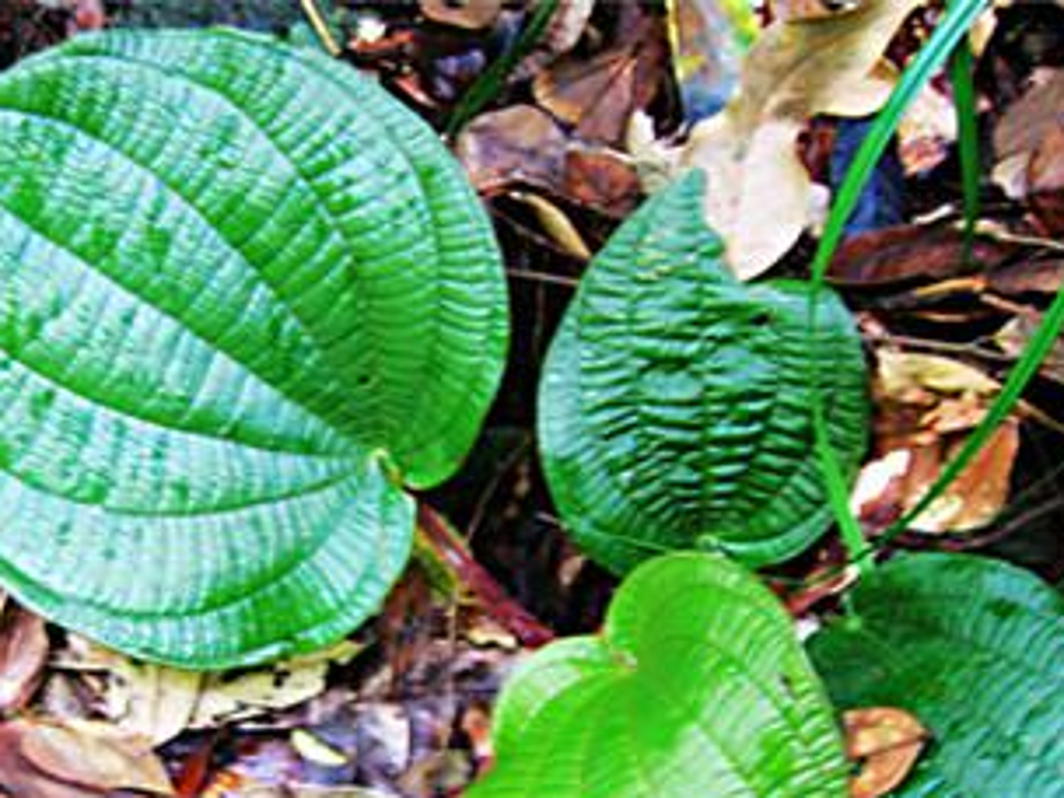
> Edge to edge, how wide is the dead leaf fragment at (932,442)? Roughly is fine.
About 32 millimetres.
> Give me the range from the camera to the dead leaf fragment at (932,442). Roughly is fine.
About 516 millimetres.
> Give the 3D distance separating the dead leaf fragment at (932,442) and the green leaf at (180,334). Roughly is fine.
About 173 millimetres.
